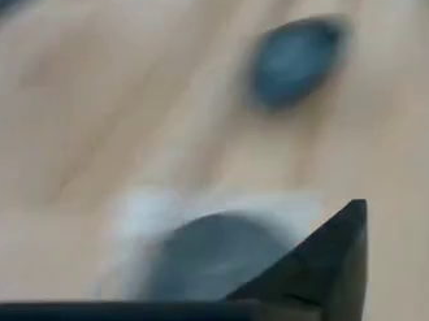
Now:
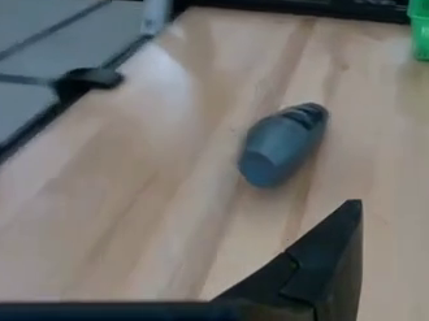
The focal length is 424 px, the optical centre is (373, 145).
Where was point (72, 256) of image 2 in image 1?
[53, 163]
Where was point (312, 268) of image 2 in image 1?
on the gripper
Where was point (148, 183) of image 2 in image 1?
[140, 88]
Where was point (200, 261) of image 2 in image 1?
[195, 186]
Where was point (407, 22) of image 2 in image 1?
out of view
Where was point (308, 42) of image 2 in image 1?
out of view
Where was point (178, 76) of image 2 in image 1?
out of view
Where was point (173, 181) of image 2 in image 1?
[168, 88]
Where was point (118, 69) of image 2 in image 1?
out of view
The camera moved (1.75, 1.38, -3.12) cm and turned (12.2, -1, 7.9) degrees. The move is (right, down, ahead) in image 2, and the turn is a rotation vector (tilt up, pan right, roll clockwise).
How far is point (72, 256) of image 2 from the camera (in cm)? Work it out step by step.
In image 1: (53, 163)
Lens distortion: too large to triangulate
Depth ~ 24.9 cm
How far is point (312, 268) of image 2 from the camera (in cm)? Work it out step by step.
In image 1: it moves with the camera, so can't triangulate
Depth ~ 6.8 cm
